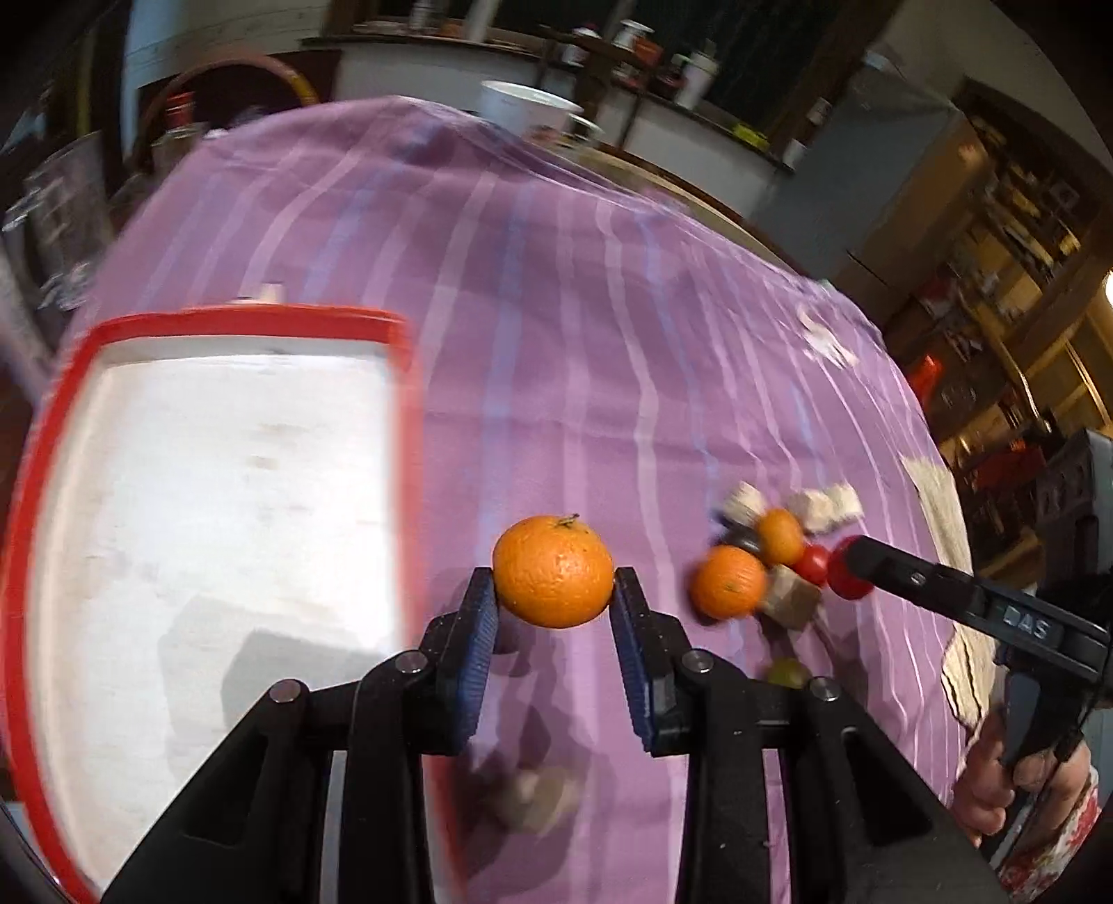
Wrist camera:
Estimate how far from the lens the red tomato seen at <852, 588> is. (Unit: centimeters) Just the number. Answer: 16.0
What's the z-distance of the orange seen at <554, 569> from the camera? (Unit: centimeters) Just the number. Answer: 10.4
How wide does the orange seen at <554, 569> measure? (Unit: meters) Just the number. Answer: 0.032
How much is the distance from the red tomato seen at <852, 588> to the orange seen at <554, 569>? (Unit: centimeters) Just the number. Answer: 15.6
